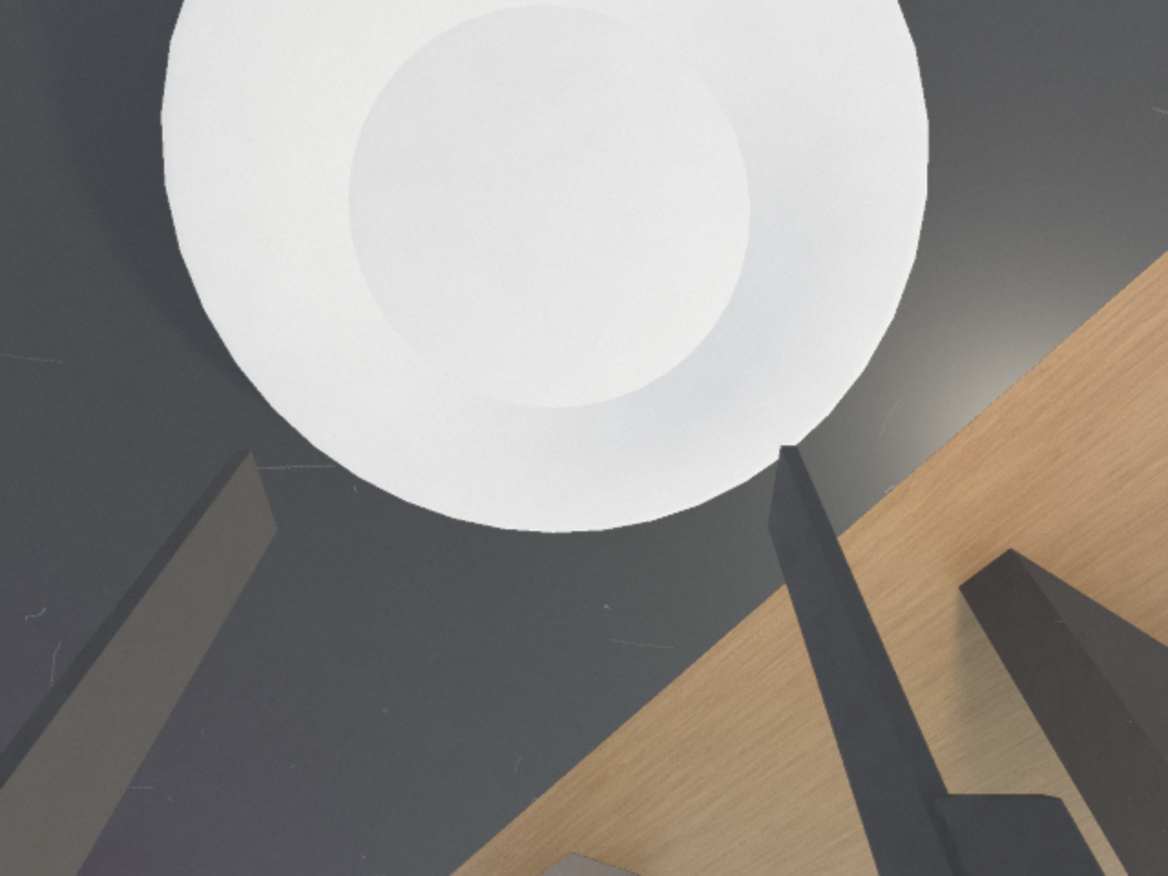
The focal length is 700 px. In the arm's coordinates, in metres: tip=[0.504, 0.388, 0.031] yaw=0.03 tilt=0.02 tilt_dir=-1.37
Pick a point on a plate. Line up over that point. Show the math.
Plate: at (548, 234)
Spot straight below the gripper: (548, 270)
Error right in the picture ≈ 0.000 m
Error up in the picture ≈ 0.012 m
Picture right, in the arm's axes = (cos(yaw), sin(yaw)) = (cos(0.03), sin(0.03)) = (1.000, 0.030)
Picture up, in the arm's axes = (-sin(yaw), cos(yaw)) = (-0.030, 1.000)
Move = error right × picture right + error up × picture up = 0.000 × (1.000, 0.030) + 0.012 × (-0.030, 1.000) = (0.000, 0.012) m
Goal = tip + move = (0.504, 0.388) + (0.000, 0.012) = (0.504, 0.400) m
Distance to move = √(0.000² + 0.012²) = 0.012 m
Lined up before moving (within 0.02 m)? 0.012 < 0.02, so yes
